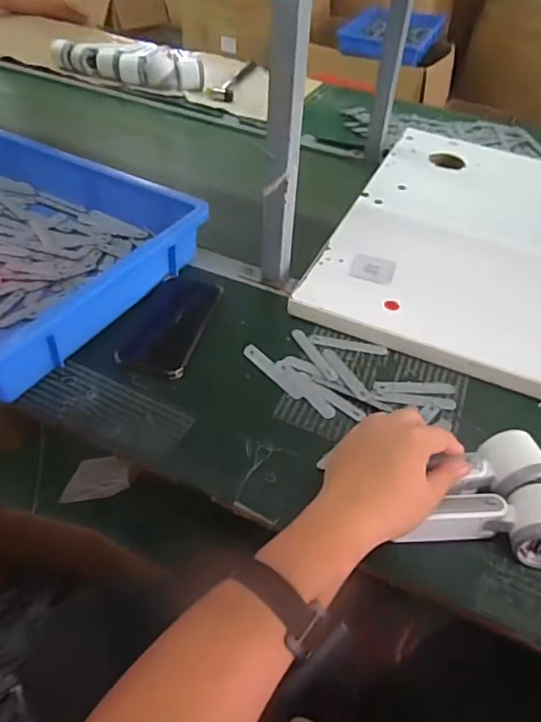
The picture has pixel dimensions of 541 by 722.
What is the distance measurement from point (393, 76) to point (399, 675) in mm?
917

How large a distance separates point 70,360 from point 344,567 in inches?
15.30

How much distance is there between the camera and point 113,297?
0.63 meters

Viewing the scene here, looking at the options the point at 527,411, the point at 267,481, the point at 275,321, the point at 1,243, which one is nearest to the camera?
the point at 267,481

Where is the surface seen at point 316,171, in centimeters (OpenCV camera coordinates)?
(8.8, -36.2, 104.0)

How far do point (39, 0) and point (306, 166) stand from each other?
1.12 meters

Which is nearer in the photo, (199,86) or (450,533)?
(450,533)

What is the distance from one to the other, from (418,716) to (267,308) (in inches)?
21.46

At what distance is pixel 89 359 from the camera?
62.1cm

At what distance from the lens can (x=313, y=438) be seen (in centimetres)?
55.6

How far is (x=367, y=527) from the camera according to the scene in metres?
0.40

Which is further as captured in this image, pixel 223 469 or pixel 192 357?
pixel 192 357

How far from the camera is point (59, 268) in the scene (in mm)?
716

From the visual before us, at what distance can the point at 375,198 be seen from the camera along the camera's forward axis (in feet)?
2.81

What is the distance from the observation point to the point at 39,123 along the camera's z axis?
1.30 meters

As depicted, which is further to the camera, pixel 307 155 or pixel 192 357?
pixel 307 155

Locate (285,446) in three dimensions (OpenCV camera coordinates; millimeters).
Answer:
(15, 87, 549)

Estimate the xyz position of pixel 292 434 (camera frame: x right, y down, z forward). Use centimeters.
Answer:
(2.3, 7.6, 56.1)

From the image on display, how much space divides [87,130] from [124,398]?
90.1 centimetres

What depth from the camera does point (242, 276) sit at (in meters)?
0.74

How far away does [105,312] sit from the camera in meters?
0.63

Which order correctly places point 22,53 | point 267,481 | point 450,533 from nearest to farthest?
1. point 450,533
2. point 267,481
3. point 22,53

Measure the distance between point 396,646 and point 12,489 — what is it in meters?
0.99
